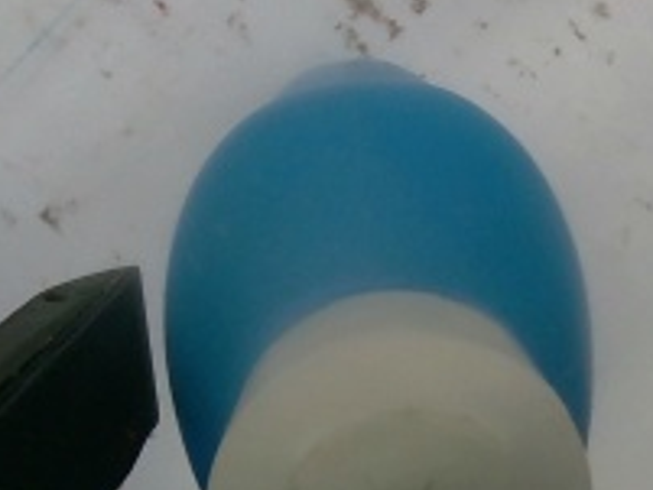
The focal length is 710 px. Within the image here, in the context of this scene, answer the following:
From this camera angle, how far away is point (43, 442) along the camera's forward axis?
0.075 metres

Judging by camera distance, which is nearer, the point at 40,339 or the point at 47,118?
the point at 40,339

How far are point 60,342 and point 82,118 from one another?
16.9cm

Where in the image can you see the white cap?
[401,485]

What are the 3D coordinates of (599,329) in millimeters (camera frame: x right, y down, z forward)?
(99, 31, 246)

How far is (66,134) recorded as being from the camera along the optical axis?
23.5 cm

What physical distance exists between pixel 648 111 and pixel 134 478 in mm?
223

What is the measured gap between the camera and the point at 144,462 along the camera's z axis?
0.262m

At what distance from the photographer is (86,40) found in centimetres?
22.8

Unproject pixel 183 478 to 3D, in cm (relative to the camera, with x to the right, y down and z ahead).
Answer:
(-5.1, 8.6, 26.4)

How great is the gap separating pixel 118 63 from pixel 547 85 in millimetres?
138

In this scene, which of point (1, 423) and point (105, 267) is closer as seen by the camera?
point (1, 423)

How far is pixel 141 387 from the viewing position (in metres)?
0.096

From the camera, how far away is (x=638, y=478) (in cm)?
26.0

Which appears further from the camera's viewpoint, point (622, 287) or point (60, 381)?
point (622, 287)

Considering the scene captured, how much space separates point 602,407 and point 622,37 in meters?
0.133

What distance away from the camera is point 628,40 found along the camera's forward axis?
0.734 feet

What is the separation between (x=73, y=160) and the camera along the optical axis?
0.778 ft
